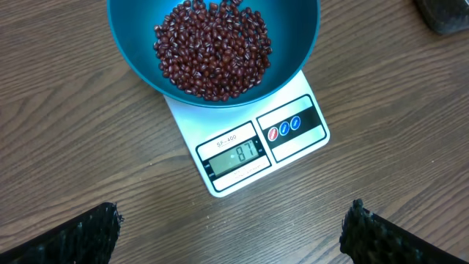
What is the current distance between the fingertips and the white scale near (245, 139)? Tell me briefly.
The fingertips are 6.6 inches from the white scale near (245, 139).
Do you know how far the fingertips are from the blue bowl near (290, 17)? Tell me briefly.
About 8.2 inches.
